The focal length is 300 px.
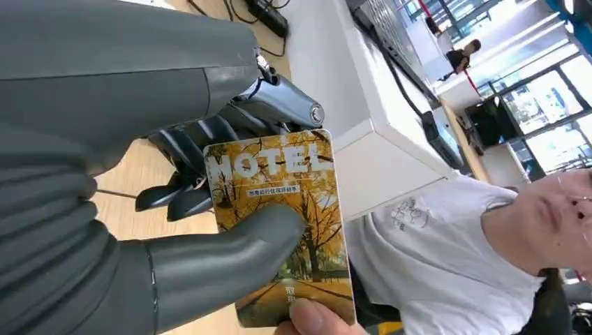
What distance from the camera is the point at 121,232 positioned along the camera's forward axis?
0.967 ft

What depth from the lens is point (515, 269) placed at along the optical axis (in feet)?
1.45

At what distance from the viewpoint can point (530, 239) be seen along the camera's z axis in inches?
16.73

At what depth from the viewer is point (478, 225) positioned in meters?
0.49

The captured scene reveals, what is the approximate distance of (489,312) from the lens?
0.44 meters
